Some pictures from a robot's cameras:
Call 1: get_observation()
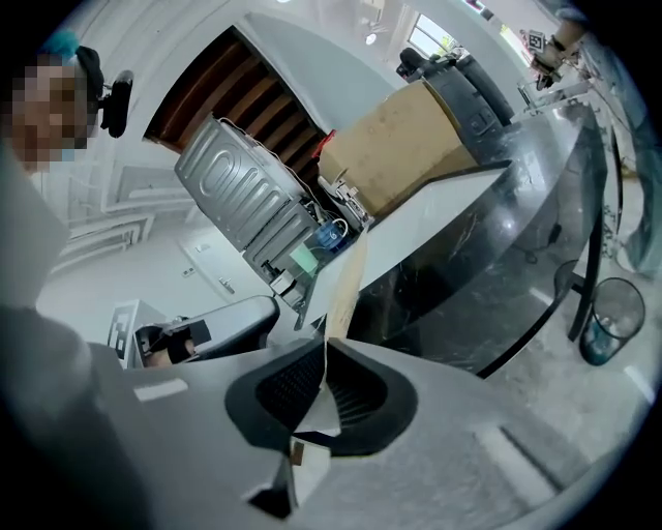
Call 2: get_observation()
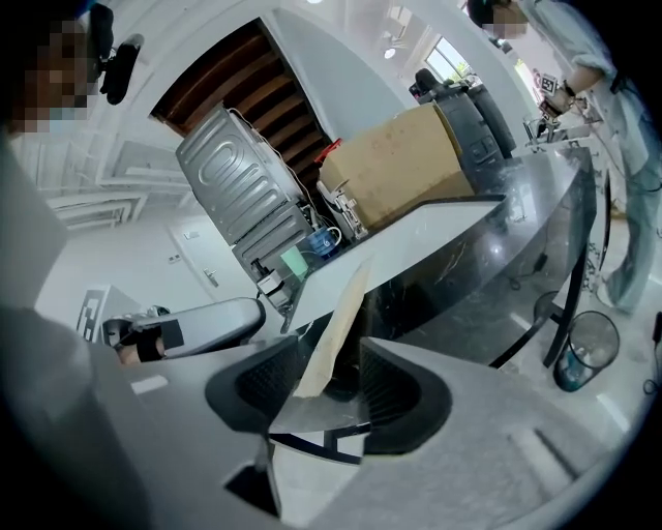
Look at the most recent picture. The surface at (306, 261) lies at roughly 55cm from the camera.
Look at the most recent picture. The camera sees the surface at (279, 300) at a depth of 55cm.
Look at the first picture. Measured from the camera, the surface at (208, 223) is 254cm away.
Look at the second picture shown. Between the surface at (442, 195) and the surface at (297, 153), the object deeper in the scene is the surface at (297, 153).
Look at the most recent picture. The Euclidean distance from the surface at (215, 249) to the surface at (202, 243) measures 26cm.
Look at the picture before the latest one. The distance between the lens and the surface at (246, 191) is 75cm.
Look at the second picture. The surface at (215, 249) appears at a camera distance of 241cm.
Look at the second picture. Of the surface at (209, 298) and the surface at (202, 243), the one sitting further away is the surface at (202, 243).
